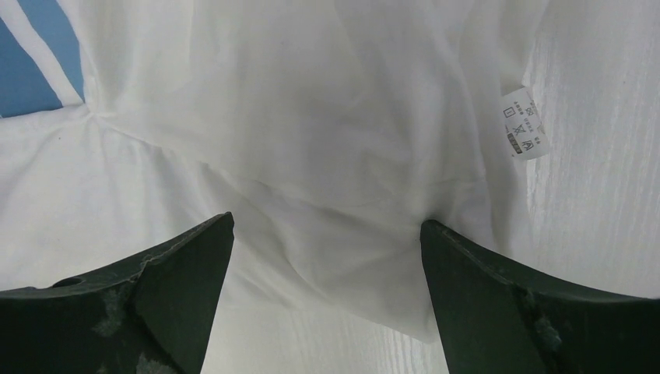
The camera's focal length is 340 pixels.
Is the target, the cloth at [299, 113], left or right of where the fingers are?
I'm going with left.
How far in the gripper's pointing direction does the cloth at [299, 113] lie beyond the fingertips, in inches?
About 1.3 in along the axis.
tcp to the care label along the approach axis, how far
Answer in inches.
Something like 0.6 in.
